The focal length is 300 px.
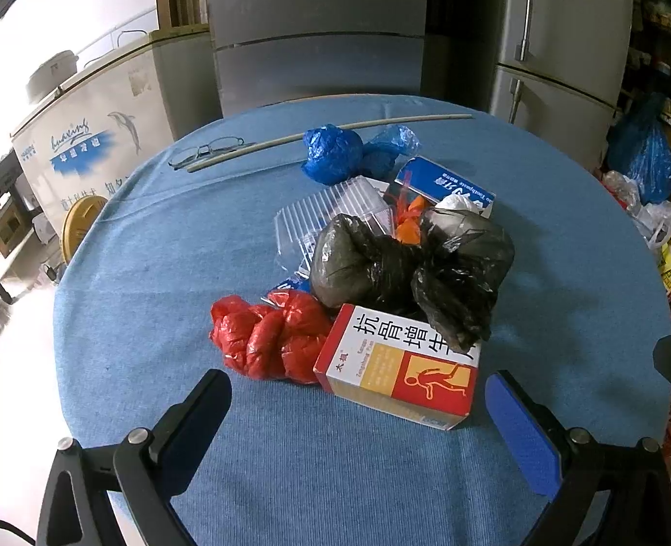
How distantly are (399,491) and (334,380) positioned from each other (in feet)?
0.255

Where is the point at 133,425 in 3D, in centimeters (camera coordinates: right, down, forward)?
(-15.0, 10.7, 16.0)

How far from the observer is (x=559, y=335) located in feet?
0.616

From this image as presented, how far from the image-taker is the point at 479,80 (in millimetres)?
782

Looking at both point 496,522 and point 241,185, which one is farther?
point 241,185

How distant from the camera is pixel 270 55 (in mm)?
625

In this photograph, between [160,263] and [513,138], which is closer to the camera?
[160,263]

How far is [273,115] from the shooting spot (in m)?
0.554

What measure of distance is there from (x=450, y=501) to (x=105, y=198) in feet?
4.752

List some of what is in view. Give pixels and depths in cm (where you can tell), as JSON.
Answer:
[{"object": "round blue table", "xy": [162, 254], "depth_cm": 27.8}, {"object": "clear plastic tray", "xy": [318, 215]}, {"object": "crumpled red bag", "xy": [264, 332], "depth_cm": 15.9}, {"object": "long thin stick", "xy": [381, 122]}, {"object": "black bag", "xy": [406, 269]}, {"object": "red-and-white medicine box", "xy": [400, 366], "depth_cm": 13.9}]

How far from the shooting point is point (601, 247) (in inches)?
9.95

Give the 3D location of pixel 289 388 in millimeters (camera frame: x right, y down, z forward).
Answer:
(-30, 74, 180)

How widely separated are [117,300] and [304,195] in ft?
0.762

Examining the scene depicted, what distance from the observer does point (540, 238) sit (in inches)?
10.40

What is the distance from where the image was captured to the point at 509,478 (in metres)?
0.126

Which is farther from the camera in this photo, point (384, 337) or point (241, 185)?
point (241, 185)

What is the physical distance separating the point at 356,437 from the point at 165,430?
0.121 metres

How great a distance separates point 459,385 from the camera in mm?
129
